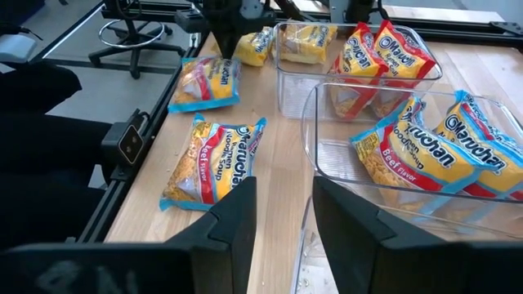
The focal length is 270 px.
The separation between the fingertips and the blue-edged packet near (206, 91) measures 364 mm.
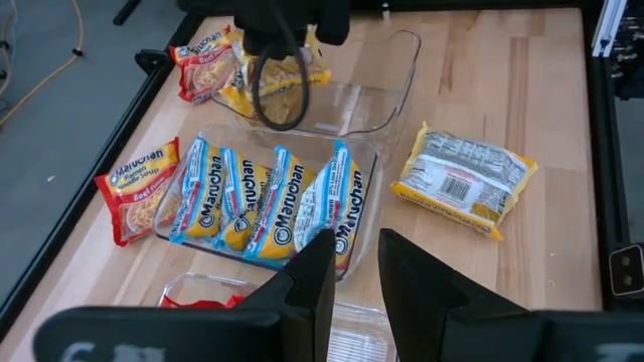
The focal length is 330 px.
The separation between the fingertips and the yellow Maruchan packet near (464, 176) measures 309 mm.
